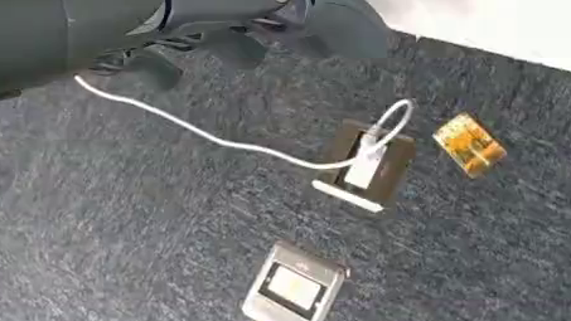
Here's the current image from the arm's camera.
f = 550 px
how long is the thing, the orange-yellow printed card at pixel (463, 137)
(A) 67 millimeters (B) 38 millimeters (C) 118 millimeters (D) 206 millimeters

A

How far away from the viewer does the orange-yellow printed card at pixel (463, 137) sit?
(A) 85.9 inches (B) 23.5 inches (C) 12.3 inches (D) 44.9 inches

B

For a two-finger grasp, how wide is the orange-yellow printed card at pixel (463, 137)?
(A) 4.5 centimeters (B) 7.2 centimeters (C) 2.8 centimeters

A

